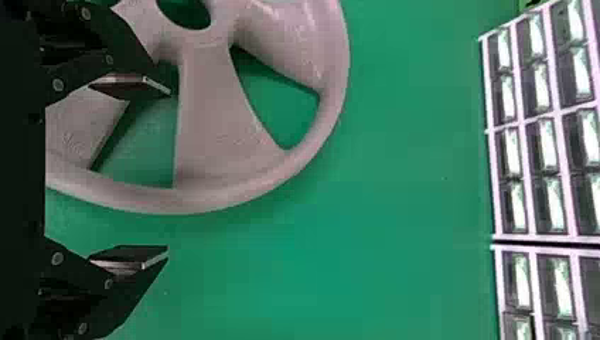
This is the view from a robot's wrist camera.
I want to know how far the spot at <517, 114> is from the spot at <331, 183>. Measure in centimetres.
30.8 cm
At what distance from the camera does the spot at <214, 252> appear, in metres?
0.284 m
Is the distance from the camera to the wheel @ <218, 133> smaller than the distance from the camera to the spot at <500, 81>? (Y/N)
Y
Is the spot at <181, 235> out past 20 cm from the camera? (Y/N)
Y
